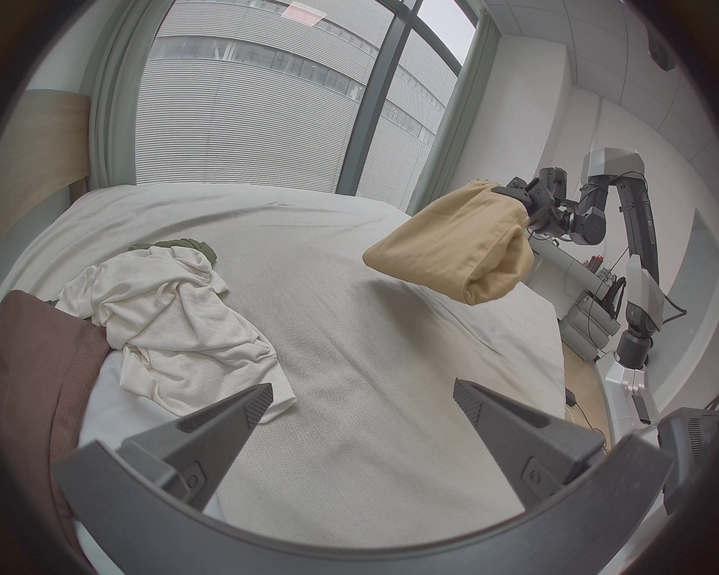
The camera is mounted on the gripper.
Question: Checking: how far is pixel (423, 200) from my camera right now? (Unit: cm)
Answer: 168.6 cm

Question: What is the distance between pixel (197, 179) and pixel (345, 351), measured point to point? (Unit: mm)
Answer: 1211 mm

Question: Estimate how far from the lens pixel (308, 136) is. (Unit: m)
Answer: 1.032 m

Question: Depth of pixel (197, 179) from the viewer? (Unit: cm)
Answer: 76.9 cm

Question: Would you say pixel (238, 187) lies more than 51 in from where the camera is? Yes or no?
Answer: No

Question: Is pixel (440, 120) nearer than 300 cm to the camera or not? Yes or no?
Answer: Yes

